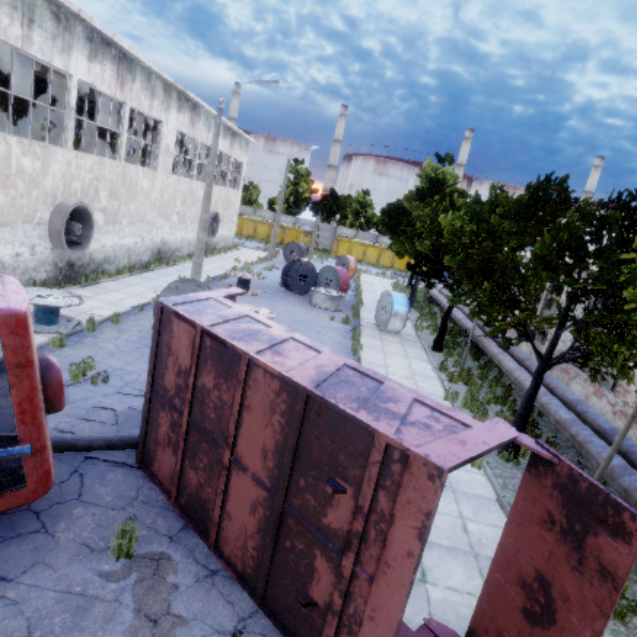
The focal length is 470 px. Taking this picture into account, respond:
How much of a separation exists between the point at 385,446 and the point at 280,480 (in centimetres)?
170

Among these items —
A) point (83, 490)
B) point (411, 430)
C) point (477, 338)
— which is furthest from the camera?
point (477, 338)

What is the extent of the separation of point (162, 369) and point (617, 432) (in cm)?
1126

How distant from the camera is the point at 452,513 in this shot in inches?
358

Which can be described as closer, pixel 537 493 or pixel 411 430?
pixel 411 430

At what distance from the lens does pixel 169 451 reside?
7.55 meters

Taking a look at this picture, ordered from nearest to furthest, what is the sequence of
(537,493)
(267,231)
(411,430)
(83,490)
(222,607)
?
1. (411,430)
2. (537,493)
3. (222,607)
4. (83,490)
5. (267,231)

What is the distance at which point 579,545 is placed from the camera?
4.58 m

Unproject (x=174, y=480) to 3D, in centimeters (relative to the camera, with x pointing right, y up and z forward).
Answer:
(-233, -261, 738)

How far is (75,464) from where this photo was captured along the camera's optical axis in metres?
8.02

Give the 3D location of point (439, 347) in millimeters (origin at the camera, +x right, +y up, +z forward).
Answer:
(5549, -1368, 21635)

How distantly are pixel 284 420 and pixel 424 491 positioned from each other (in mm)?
1963

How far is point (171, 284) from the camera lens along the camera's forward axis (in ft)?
48.4

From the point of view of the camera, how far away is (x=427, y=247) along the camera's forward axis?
2170 cm

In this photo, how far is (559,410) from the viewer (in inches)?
508

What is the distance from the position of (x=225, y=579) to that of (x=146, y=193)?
22.8m

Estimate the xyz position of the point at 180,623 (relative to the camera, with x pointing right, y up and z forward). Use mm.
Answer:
(-1683, -3696, 5519)

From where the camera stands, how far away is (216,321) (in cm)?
712

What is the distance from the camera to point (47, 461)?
629 cm

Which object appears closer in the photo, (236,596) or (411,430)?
(411,430)

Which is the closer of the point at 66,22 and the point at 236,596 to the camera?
the point at 236,596

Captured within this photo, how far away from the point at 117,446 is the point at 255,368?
432cm

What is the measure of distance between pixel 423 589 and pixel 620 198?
8.04 m
